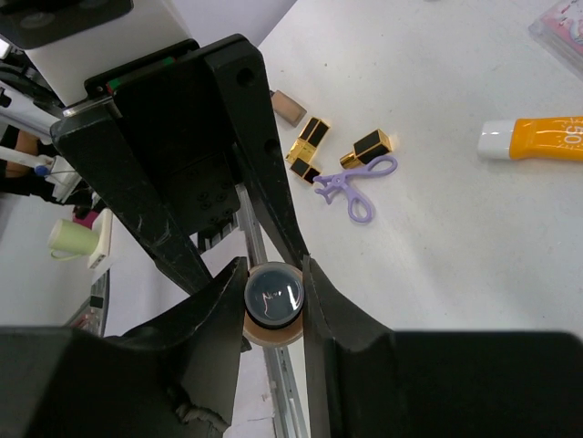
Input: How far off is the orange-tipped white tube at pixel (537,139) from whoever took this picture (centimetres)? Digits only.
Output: 28.6
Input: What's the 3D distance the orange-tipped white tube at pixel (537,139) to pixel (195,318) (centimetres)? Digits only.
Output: 31.4
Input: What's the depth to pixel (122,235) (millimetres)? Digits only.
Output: 952
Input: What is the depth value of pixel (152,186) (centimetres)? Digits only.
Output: 14.8
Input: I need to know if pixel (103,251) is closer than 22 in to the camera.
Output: No
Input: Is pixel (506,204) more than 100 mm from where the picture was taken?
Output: Yes
